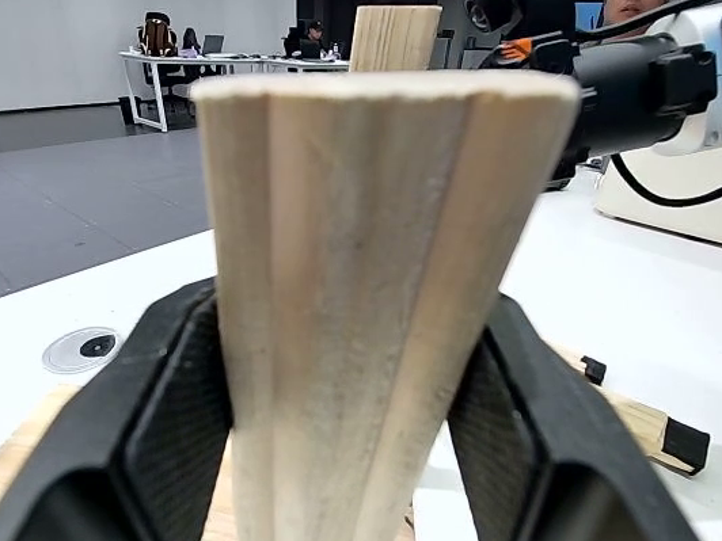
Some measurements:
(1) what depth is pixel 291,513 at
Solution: roughly 3.3 inches
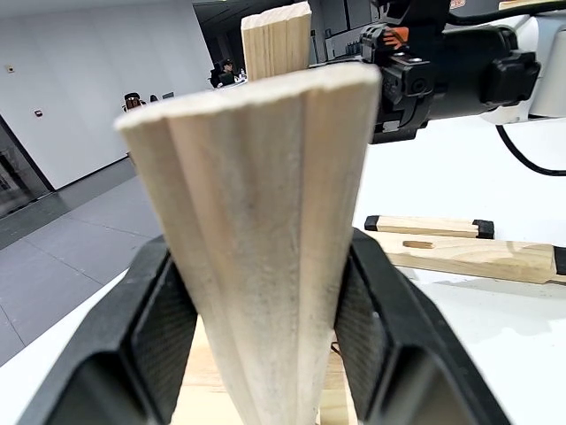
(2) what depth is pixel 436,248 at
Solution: roughly 10.9 inches
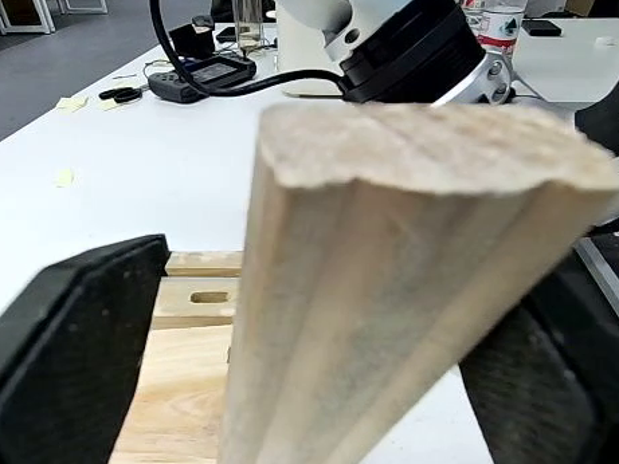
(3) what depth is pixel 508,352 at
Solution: roughly 2.5 inches
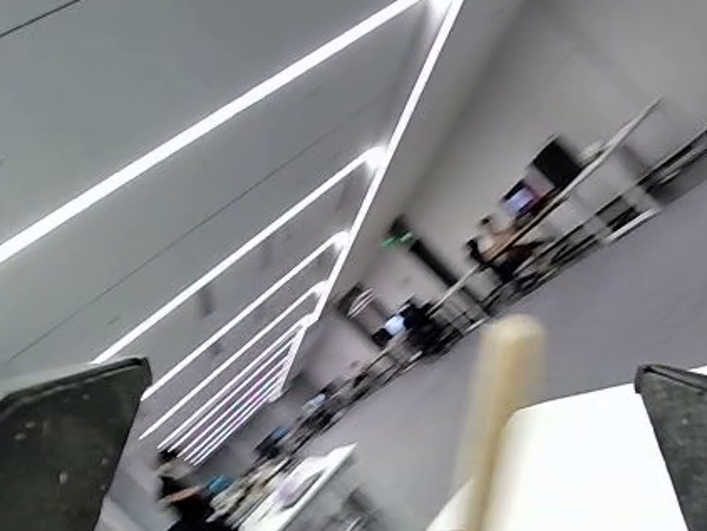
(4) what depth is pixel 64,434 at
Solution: roughly 2.8 inches
